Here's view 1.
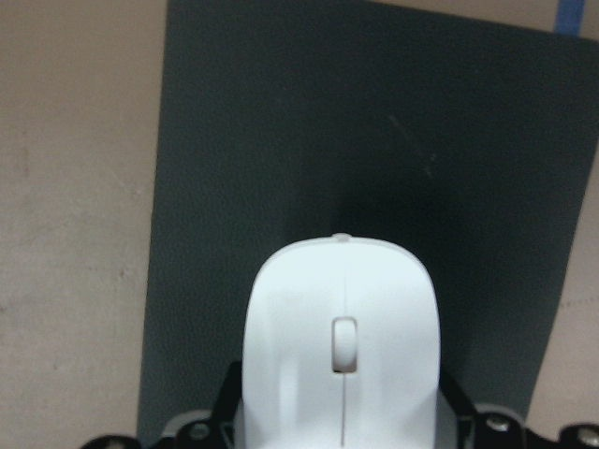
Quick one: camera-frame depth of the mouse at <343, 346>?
Roughly 4.8 inches from the viewpoint.

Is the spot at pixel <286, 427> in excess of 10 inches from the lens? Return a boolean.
False

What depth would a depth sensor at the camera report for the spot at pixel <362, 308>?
4.8 inches.

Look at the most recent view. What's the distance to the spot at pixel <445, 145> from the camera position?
6.3 inches from the camera.

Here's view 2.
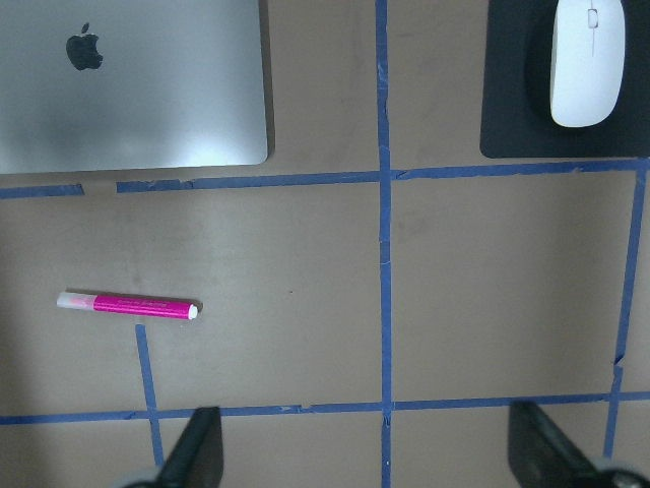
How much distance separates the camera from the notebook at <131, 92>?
16.1 inches.

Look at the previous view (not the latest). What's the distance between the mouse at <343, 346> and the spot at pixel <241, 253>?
I get 2.4 inches.

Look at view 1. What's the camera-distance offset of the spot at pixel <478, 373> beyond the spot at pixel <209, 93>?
By about 1.1 inches.

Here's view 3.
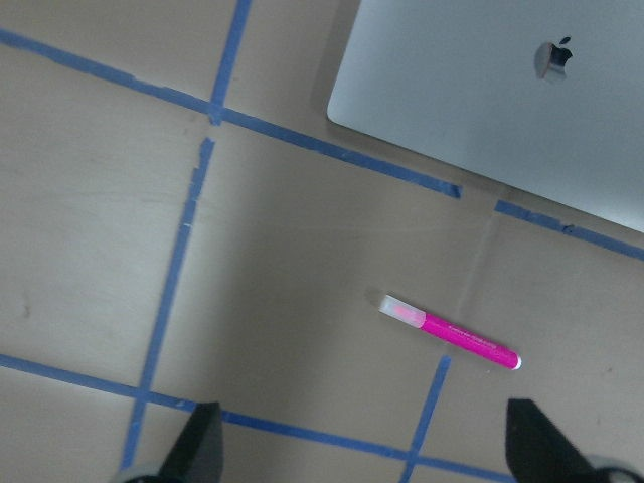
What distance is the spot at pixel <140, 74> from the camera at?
About 15.3 inches from the camera.

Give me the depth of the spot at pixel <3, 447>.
Approximately 17.2 inches.

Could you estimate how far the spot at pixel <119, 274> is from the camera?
Approximately 16.4 inches.

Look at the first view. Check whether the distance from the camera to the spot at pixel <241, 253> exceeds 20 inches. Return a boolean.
False

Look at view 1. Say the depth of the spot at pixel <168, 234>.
Its depth is about 6.4 inches.

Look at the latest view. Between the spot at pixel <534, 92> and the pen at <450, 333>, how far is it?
Straight line: 9.0 inches.

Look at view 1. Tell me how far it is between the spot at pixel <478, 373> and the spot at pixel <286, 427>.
Roughly 3.8 inches in a straight line.

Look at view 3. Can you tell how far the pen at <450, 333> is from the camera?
I'd estimate 16.8 inches.

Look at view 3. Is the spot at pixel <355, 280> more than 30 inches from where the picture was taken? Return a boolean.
False

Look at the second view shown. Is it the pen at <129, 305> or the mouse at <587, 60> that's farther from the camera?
The pen, by depth.

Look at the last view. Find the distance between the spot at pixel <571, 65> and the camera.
16.1 inches, roughly.

